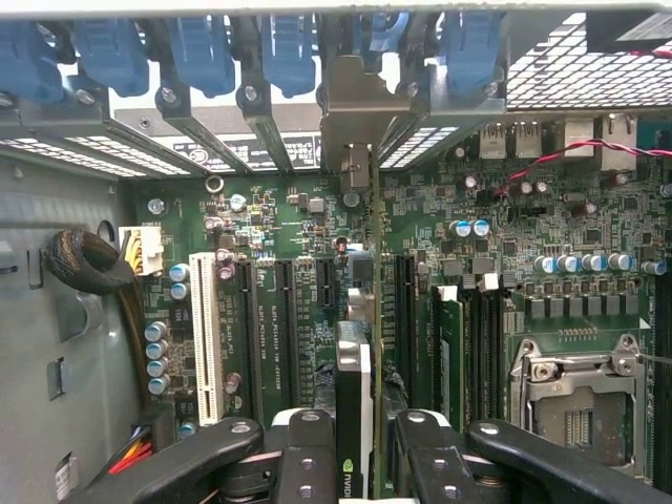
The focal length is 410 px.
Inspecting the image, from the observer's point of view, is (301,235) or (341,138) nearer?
(341,138)

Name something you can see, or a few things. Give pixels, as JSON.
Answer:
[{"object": "gpu", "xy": [356, 403]}]

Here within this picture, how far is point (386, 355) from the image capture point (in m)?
0.219

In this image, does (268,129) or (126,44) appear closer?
(126,44)

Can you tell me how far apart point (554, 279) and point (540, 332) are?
29 mm

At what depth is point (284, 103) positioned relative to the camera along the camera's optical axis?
21.7 centimetres

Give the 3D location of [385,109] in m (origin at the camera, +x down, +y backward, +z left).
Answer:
(-0.038, -0.108, -0.013)

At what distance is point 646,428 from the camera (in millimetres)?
228

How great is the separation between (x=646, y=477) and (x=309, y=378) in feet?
0.647

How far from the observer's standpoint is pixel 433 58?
0.340ft

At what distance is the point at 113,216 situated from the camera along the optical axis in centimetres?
20.2

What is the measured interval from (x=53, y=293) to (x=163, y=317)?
63mm

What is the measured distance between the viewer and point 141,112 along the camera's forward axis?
0.686 feet

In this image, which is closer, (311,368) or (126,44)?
(126,44)

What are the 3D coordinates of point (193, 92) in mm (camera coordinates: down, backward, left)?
(-41, -103, 36)

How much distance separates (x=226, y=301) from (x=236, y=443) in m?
0.131

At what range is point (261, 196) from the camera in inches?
8.40

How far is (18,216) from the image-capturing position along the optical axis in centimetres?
13.9
